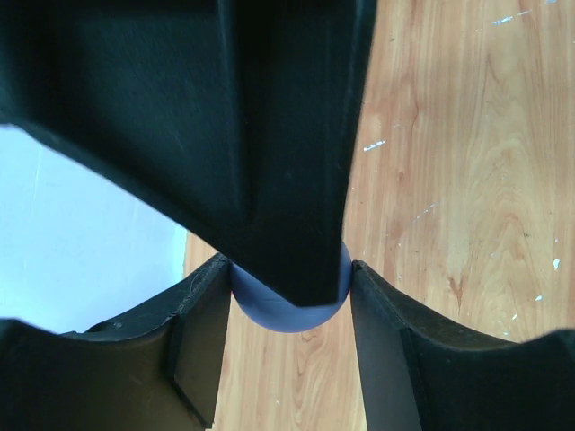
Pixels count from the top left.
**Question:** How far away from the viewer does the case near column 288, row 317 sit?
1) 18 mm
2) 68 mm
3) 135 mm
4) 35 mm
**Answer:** 3)

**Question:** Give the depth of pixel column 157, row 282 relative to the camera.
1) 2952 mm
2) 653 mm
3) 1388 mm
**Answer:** 2)

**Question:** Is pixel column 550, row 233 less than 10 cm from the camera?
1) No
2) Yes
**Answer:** 1)

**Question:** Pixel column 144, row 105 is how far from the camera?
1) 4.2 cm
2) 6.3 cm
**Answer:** 2)

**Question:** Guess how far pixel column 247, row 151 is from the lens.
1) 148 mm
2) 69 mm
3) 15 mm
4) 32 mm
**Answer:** 2)

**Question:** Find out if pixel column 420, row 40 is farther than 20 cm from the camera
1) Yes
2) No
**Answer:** 1)

